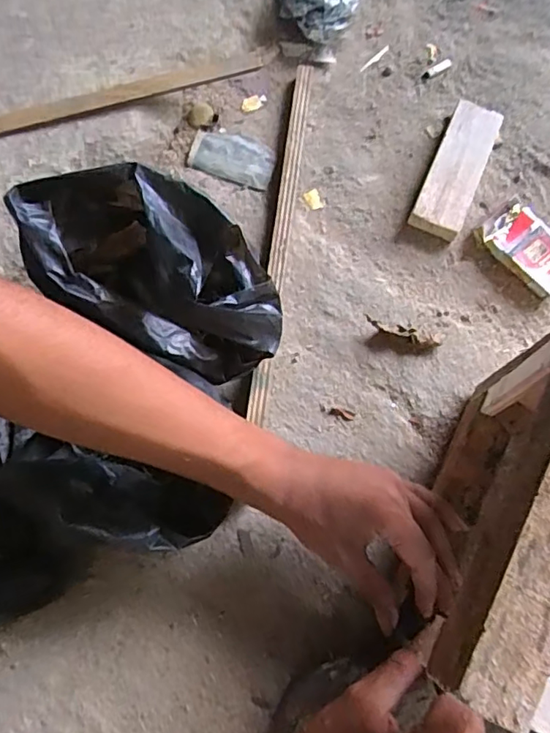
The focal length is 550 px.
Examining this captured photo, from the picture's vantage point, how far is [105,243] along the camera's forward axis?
0.475 m

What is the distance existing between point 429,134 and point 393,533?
432 mm

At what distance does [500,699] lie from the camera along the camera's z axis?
22.4cm

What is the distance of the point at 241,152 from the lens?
22.48 inches

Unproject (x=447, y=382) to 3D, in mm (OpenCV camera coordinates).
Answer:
(156, 14, 497)

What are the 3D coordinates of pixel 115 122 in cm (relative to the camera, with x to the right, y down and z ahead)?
(-15.8, -24.0, 54.5)

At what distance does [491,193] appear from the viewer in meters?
0.566

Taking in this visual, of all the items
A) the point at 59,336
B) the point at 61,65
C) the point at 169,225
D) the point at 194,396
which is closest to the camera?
the point at 59,336

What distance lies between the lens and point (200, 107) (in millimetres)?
586

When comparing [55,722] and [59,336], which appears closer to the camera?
[59,336]

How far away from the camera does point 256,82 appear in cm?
60.7

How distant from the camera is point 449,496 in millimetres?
418

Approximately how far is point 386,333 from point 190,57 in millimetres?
360

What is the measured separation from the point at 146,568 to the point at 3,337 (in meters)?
0.256

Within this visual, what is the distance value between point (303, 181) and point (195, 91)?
0.151 m

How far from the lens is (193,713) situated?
418 millimetres

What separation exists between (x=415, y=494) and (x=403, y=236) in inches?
10.67

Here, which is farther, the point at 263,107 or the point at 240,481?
the point at 263,107

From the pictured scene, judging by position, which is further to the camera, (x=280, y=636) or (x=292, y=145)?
(x=292, y=145)

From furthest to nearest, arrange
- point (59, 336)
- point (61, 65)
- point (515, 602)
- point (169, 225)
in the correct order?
point (61, 65) → point (169, 225) → point (59, 336) → point (515, 602)

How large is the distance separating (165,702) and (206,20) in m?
0.648

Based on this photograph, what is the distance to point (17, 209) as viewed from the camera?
40.0 centimetres

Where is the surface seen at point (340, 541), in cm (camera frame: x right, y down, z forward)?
(4.4, 11.8, 37.4)
